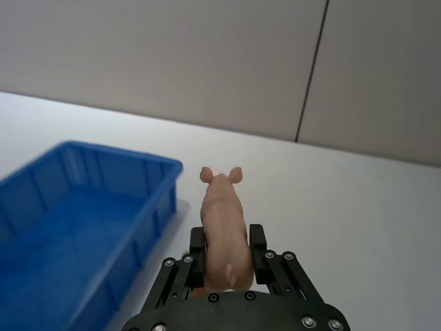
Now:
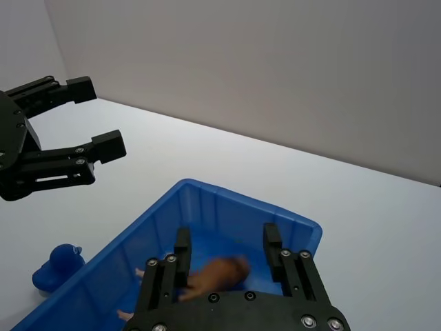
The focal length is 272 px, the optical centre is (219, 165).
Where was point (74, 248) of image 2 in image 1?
out of view
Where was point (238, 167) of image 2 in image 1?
[130, 140]
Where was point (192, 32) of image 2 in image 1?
[74, 17]
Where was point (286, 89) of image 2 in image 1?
[167, 69]
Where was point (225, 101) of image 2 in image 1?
[116, 84]
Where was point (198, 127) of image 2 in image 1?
[94, 111]
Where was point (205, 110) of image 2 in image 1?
[99, 95]
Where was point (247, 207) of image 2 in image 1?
[122, 157]
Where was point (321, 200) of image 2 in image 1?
[200, 158]
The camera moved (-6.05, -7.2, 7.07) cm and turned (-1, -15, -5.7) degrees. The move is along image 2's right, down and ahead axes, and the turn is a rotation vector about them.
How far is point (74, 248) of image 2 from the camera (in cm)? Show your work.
Same point in image 1: out of view, so can't triangulate
Depth ≈ 30.7 cm
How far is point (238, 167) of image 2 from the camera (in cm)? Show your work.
Same point in image 1: (130, 140)
Lens distortion: small
Without the rotation = (130, 140) rotated by (1, 15, 5.7) degrees = (207, 132)
Parallax in y = 132 - 167 = -35 px
Pixels from centre = 132 - 165 = -33 px
Depth = (focal length · move down - pixels from centre · move ahead) / parallax = (272 · (-7.2) - (-33) · 7.07) / (-35) = (-1958.4 - (-233.31)) / (-35) = -1725.09 / (-35) = 49.3 cm
